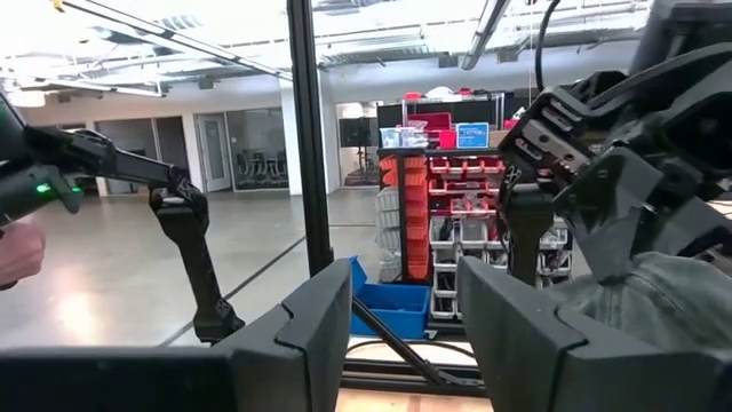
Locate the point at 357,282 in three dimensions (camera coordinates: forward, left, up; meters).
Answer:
(2.752, 0.073, -0.542)

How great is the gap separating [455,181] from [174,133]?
5178mm

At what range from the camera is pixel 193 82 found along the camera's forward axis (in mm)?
5826

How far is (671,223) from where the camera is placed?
20.6 cm

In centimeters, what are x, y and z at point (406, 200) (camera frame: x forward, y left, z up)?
(284.2, -30.2, 6.3)

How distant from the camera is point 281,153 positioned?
6150mm

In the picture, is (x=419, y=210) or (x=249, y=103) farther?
(x=249, y=103)

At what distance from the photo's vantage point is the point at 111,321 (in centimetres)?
295.7

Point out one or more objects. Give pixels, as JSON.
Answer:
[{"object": "blue bin", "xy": [394, 303]}]

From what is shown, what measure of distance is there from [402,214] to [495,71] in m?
3.857

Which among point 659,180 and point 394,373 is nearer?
point 659,180

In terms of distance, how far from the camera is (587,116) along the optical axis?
0.230m

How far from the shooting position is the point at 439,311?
241.4 cm

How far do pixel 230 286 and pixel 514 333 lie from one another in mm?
3704

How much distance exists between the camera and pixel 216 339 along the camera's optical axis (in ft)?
2.542

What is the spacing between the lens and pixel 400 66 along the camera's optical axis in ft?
18.863

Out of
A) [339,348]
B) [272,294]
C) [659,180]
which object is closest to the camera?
[339,348]

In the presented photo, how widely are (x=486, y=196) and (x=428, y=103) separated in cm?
223.3
